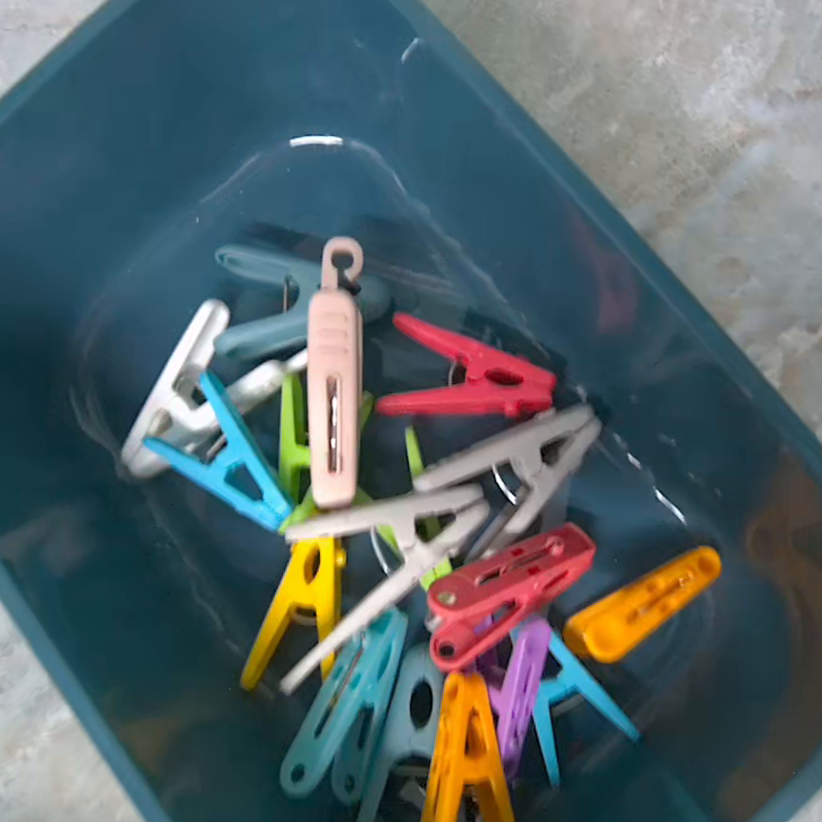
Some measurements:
the red clothespin @ (497,591) width estimate	2.0 cm.
longest side of the red clothespin @ (497,591)	5.3 cm.
Euclidean distance the orange clothespin @ (465,761) to the red clothespin @ (497,591)	4.6 cm.
